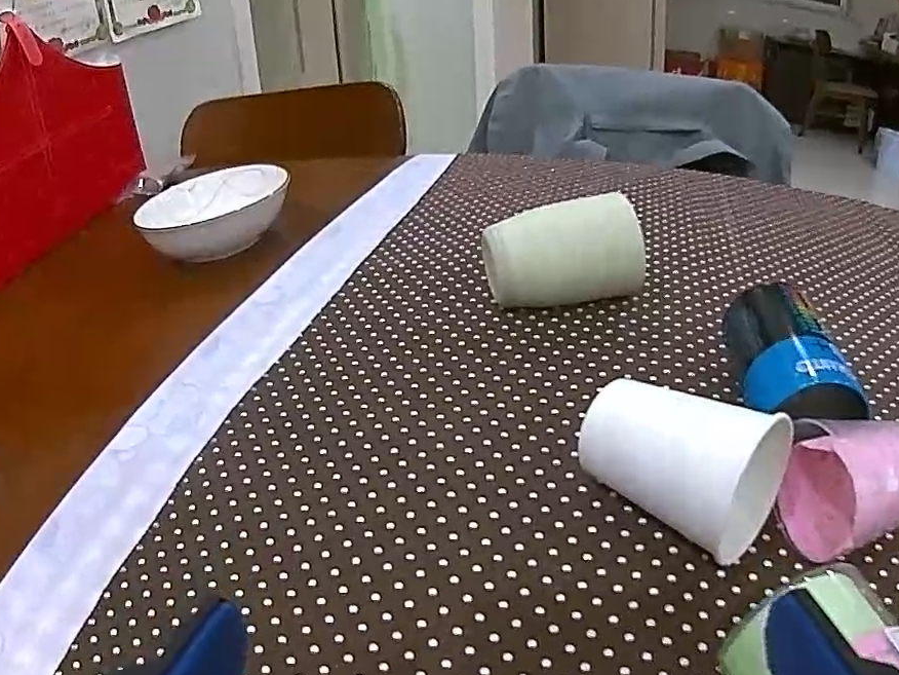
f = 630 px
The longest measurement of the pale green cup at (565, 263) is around 0.112 metres.
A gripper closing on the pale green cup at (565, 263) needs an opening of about 0.075 metres.
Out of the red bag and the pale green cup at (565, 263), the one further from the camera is the red bag.
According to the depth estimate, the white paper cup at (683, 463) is 0.261 metres from the camera.
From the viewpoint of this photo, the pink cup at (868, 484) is 0.246 metres away.
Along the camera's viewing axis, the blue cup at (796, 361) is 0.304 metres out.
